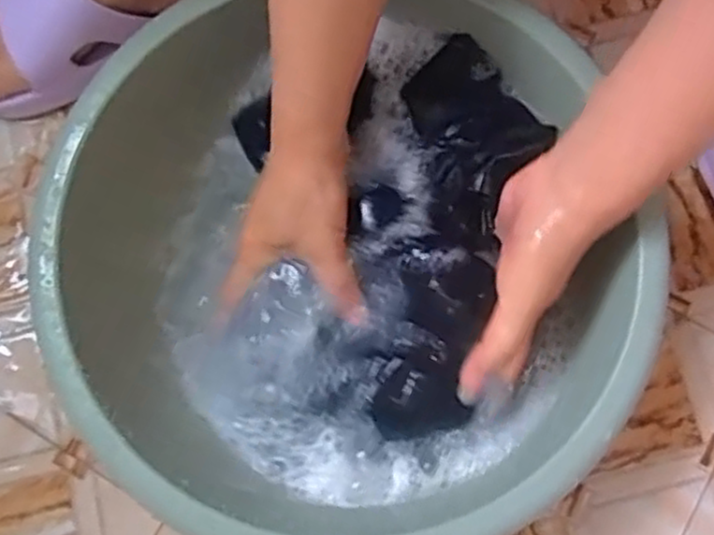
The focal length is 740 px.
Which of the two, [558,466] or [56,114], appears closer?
[558,466]

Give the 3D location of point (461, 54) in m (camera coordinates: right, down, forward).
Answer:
(0.065, -0.132, 0.455)

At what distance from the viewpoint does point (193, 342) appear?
0.466 metres

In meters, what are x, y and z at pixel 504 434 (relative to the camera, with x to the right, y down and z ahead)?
(0.088, 0.099, 0.437)

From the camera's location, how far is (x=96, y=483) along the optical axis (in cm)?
50.1

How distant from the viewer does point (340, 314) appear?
443mm

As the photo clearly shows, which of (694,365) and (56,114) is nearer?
(694,365)

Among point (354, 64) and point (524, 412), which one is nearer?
point (354, 64)

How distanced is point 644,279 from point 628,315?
0.021m

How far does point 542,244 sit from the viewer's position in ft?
1.257

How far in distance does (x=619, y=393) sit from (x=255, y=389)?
211 mm

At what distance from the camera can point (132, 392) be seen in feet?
1.554

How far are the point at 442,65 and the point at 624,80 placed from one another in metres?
0.132

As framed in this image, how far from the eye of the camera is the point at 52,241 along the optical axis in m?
0.405

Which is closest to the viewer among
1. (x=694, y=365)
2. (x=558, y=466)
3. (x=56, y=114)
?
(x=558, y=466)

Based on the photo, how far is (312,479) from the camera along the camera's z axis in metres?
0.440

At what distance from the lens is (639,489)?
49.0 centimetres

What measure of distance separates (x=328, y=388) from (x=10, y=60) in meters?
0.329

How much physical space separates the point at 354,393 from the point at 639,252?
183 millimetres

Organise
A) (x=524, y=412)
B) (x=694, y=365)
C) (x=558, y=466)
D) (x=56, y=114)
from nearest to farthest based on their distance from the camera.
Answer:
(x=558, y=466), (x=524, y=412), (x=694, y=365), (x=56, y=114)

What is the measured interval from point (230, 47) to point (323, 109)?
11.4cm

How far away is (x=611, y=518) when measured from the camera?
48.7cm

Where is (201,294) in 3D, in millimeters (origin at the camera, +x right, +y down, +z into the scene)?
(-104, 18, 499)
